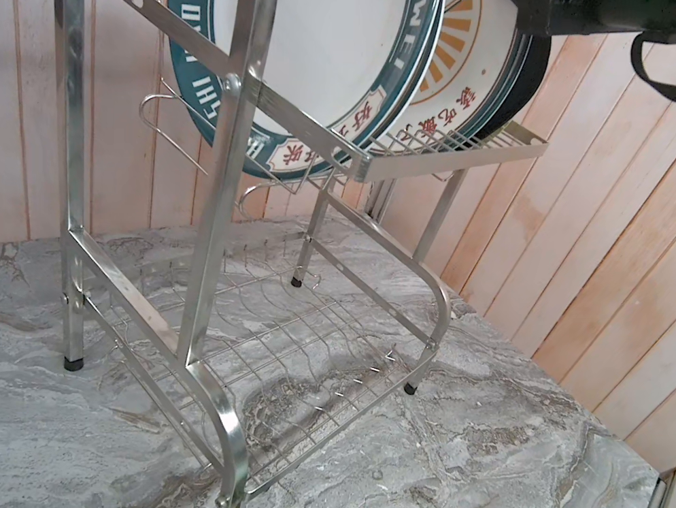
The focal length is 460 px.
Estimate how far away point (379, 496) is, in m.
0.464
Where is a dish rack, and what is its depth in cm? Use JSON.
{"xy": [264, 351], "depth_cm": 54.8}
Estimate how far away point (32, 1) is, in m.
0.444
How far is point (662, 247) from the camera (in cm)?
69.5
